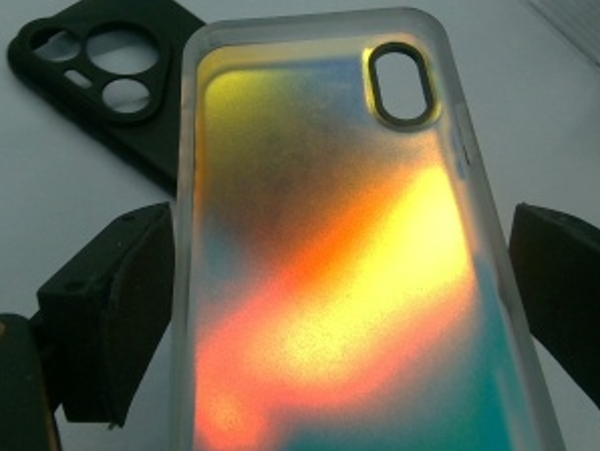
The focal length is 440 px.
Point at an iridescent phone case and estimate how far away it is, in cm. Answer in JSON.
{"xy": [337, 274], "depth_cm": 8.8}
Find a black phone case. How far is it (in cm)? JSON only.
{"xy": [105, 77], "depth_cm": 17.3}
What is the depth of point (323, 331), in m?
0.084
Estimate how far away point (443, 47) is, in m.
0.105
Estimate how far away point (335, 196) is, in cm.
9.3
